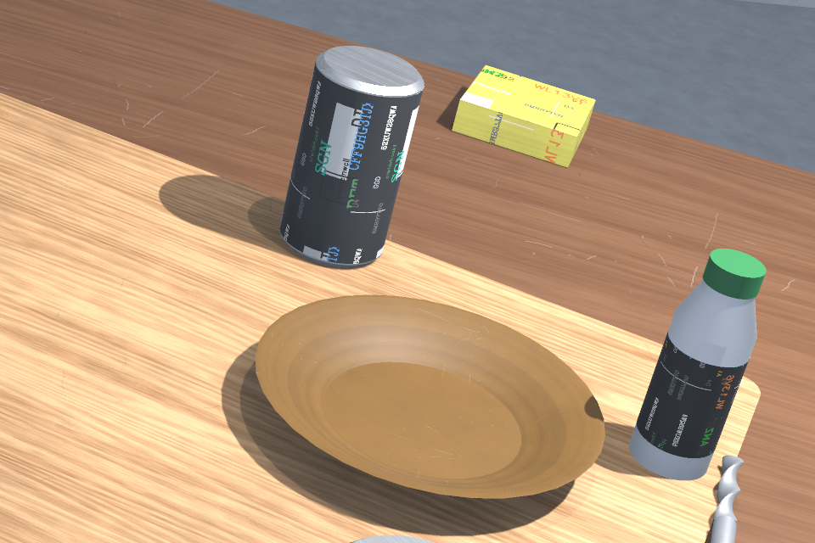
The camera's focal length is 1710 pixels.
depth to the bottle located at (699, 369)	888 mm
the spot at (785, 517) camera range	914 mm
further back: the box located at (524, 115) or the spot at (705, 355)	the box located at (524, 115)
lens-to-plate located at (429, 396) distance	929 mm
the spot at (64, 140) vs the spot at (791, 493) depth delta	174 mm
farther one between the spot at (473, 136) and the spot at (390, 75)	the spot at (473, 136)
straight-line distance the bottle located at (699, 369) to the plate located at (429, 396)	147 mm
